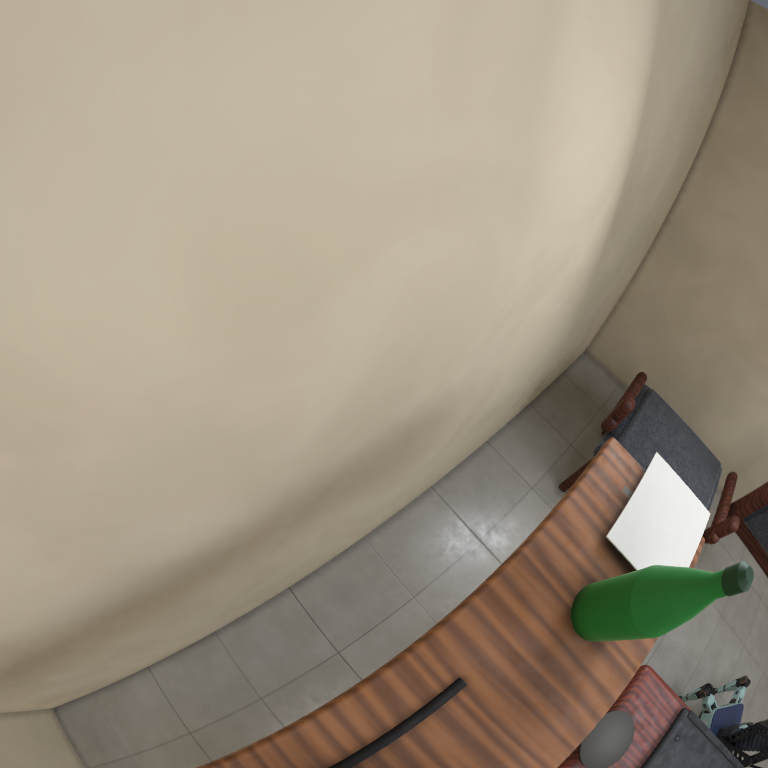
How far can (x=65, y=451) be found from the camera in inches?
9.26

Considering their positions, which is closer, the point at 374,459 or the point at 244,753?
the point at 244,753

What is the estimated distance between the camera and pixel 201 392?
12.56 inches

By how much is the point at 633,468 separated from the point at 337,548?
1129mm

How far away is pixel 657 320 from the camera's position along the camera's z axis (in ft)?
5.691

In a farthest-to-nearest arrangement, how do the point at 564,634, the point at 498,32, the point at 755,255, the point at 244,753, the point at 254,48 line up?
the point at 755,255 → the point at 564,634 → the point at 244,753 → the point at 498,32 → the point at 254,48

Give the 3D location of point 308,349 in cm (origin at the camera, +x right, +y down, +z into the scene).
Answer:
(-8.2, -3.7, 38.6)

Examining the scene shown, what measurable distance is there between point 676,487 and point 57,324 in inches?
33.19

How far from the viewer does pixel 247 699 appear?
100.1 centimetres

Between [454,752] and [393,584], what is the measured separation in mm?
1177

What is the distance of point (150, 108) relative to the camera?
0.130 meters

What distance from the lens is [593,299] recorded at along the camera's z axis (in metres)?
1.289

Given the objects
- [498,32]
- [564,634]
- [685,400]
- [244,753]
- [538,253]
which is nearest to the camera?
[498,32]

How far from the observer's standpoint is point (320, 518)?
34.19 inches

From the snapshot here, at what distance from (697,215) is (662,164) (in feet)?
2.863

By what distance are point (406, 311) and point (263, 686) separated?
60.36 inches

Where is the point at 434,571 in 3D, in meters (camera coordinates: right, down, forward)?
(0.219, 0.815, 1.421)

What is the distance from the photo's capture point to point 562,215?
561mm

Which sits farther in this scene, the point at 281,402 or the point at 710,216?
the point at 710,216

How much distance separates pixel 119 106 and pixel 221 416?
12.18 inches

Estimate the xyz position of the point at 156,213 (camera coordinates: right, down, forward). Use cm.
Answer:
(-14.4, -10.8, 18.1)

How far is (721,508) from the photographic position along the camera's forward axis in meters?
1.076

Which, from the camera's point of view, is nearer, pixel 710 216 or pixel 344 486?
pixel 344 486
